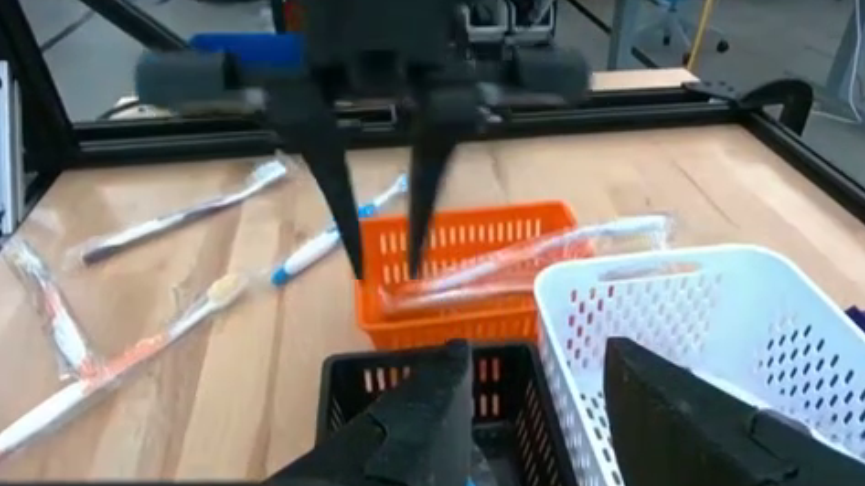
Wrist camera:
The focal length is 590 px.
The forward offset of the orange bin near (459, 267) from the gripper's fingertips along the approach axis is 271 millimeters.
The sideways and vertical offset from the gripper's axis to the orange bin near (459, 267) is 24 millimeters left and 88 millimeters down.
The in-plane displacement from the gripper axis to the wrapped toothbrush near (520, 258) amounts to 15 millimeters right and 72 millimeters down.
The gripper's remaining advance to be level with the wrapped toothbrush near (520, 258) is 247 millimeters.
